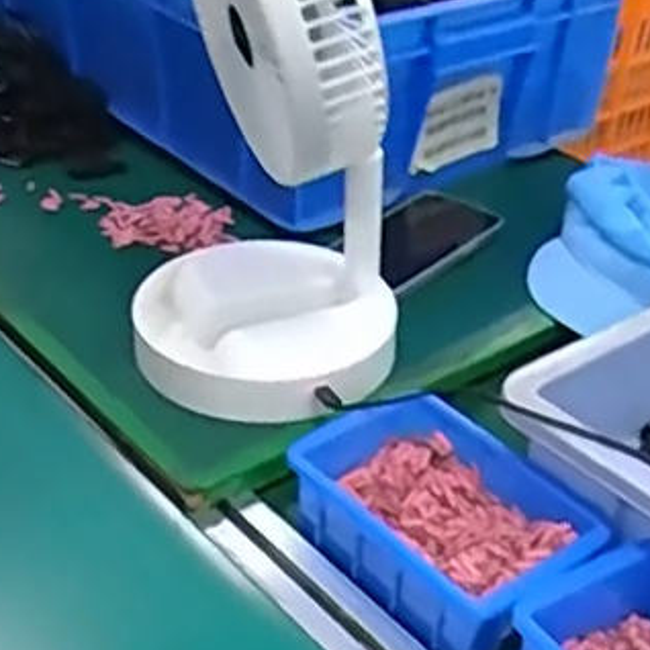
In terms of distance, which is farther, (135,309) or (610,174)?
(610,174)

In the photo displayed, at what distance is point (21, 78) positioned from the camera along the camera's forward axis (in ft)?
3.064

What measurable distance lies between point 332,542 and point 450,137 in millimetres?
387

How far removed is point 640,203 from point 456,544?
1.089 ft

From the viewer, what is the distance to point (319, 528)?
577 mm

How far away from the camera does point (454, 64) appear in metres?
0.799

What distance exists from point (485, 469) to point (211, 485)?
0.144 m

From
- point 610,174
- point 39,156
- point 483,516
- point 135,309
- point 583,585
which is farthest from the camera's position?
point 39,156

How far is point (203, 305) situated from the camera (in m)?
0.708

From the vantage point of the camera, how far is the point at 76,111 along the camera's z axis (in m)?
0.938

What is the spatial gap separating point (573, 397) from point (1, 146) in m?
0.513

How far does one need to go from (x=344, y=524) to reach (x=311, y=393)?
10.0 centimetres

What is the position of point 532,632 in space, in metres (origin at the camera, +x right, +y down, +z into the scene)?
(0.092, 0.136, 0.495)

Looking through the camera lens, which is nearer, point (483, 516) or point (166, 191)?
point (483, 516)

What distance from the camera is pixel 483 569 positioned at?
0.535 metres

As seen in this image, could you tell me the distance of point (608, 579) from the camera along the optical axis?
51.7 centimetres

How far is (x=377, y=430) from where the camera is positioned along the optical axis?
60.8 cm

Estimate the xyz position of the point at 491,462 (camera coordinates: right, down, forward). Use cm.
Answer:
(8.8, 7.3, 59.7)

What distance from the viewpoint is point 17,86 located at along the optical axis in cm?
92.8

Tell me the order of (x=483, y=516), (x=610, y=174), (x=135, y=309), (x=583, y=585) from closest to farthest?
(x=583, y=585)
(x=483, y=516)
(x=135, y=309)
(x=610, y=174)

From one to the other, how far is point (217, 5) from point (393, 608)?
31.5cm

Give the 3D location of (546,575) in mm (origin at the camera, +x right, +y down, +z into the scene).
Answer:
(101, 114, 510)

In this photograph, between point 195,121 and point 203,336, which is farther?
point 195,121
